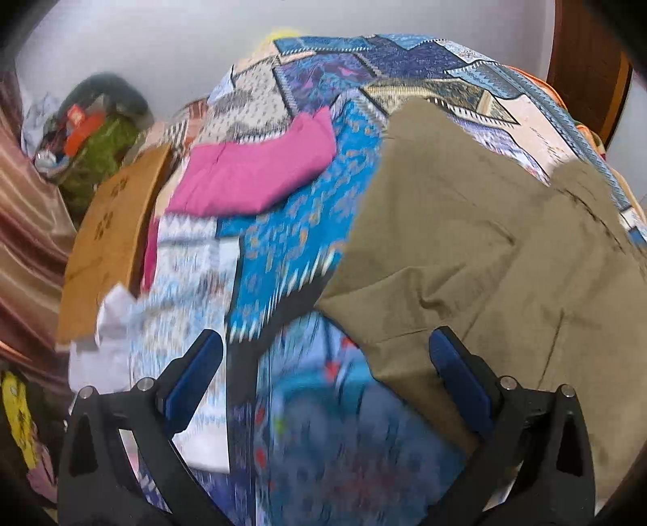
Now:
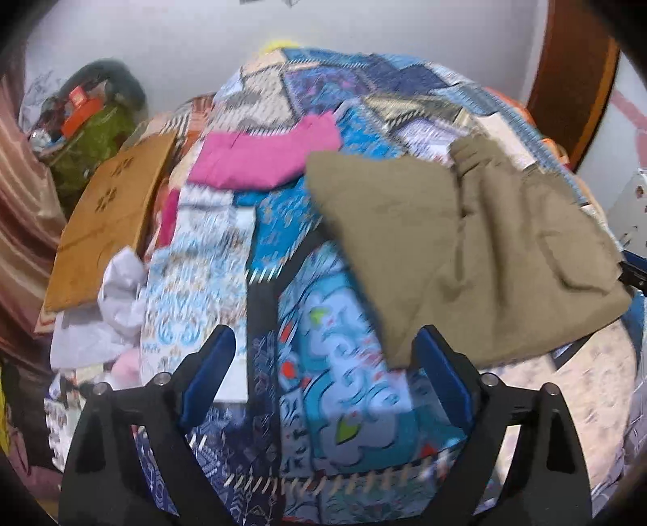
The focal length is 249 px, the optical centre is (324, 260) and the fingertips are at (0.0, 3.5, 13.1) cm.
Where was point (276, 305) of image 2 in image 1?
[256, 371]
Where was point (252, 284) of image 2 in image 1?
[232, 342]
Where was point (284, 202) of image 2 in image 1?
[272, 229]
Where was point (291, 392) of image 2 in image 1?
[264, 481]
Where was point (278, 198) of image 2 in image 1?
[265, 224]
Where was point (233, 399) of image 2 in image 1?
[216, 466]
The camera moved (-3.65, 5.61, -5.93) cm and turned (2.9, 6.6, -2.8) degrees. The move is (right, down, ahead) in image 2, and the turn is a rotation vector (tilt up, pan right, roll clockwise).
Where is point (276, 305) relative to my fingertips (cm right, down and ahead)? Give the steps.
Same point in image 1: (256, 371)
Lens distortion: too large to triangulate
Estimated depth ≈ 23.3 cm
Right of the camera = (x - centre x) * depth / focal length = (276 - 324) * 23.3 / 249 = -4.5 cm
Down from the camera = (y - centre y) * depth / focal length = (305 - 260) * 23.3 / 249 = 4.2 cm
From the fingertips = (right, down, depth) - fingertips = (-4.5, 4.2, 23.3) - (0.0, 3.5, 13.1) = (-4.5, 0.7, 10.2) cm
Between the fingers? no
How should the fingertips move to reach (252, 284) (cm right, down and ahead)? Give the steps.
Same point in image 1: (232, 342)
Lens distortion: too large to triangulate
Estimated depth ≈ 25.5 cm
Right of the camera ≈ -7.7 cm
Down from the camera ≈ 2.5 cm
From the fingertips = (right, down, depth) - fingertips = (-7.7, 2.5, 25.5) - (0.0, 3.5, 13.1) = (-7.7, -1.0, 12.4) cm
Between the fingers? no
